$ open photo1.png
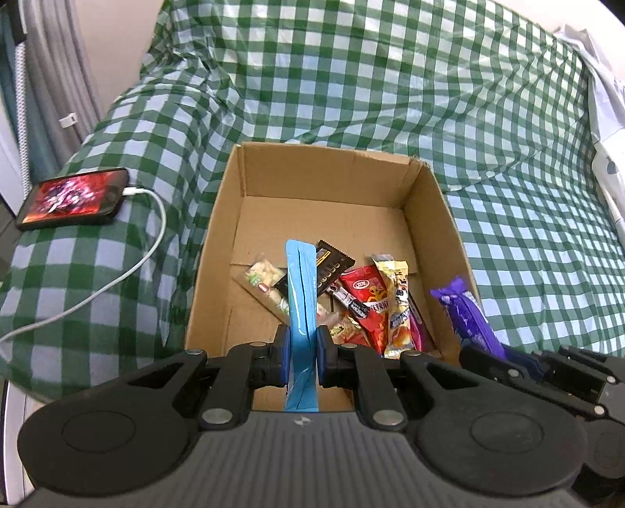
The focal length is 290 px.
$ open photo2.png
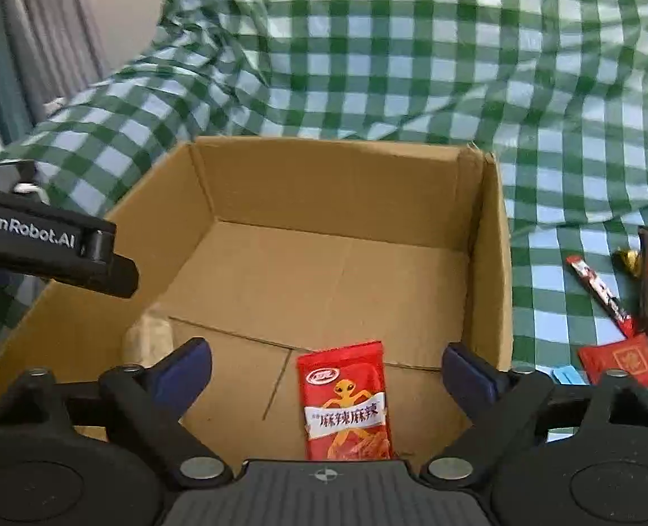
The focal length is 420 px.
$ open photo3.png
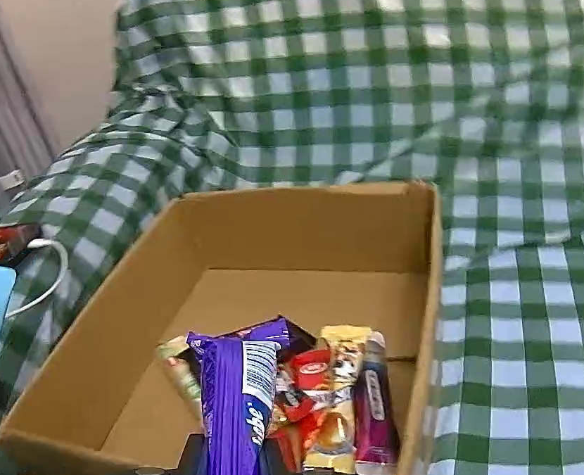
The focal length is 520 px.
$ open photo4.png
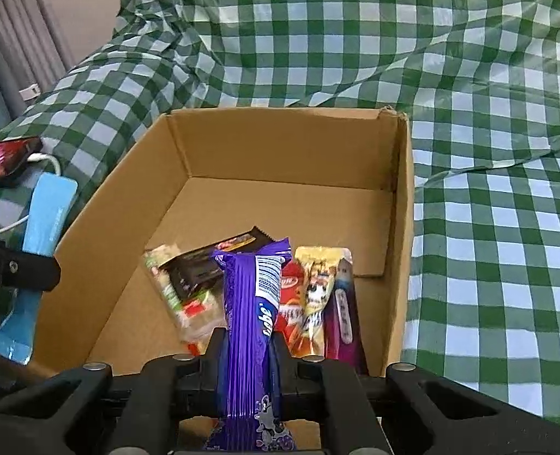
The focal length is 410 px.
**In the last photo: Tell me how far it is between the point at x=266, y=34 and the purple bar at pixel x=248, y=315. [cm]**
Roughly 63.1 cm.

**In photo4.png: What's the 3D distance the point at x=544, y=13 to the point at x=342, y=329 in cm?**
Roughly 56.7 cm.

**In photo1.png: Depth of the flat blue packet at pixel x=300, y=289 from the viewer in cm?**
Roughly 15.2 cm.

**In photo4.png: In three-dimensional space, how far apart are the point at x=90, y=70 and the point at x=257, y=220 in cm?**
Roughly 37.4 cm.

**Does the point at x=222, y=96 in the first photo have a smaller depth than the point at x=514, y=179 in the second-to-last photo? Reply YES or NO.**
YES.

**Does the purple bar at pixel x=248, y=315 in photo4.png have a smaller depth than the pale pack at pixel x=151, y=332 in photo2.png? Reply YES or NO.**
YES.

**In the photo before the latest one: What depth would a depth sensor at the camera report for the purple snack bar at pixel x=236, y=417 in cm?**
Roughly 12.9 cm.

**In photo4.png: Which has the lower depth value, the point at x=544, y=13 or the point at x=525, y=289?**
The point at x=525, y=289.

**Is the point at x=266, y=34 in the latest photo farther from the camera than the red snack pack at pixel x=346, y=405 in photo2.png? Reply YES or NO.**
YES.

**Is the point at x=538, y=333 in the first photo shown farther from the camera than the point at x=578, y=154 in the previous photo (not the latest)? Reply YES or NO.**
NO.

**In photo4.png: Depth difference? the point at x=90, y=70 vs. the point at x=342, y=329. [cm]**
Roughly 24.3 cm.

